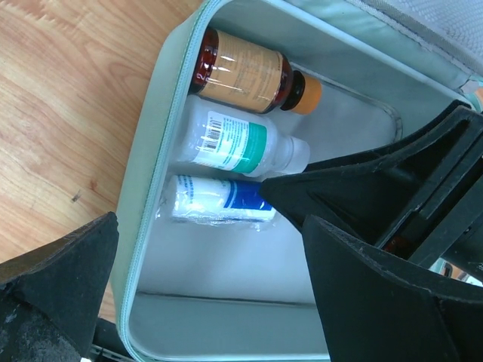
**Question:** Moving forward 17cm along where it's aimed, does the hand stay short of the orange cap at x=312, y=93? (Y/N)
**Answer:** N

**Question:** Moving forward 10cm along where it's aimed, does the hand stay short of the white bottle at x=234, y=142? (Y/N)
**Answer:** N

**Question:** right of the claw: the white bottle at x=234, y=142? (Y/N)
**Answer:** Y

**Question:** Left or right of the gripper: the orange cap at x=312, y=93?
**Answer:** For the orange cap at x=312, y=93, it's right.

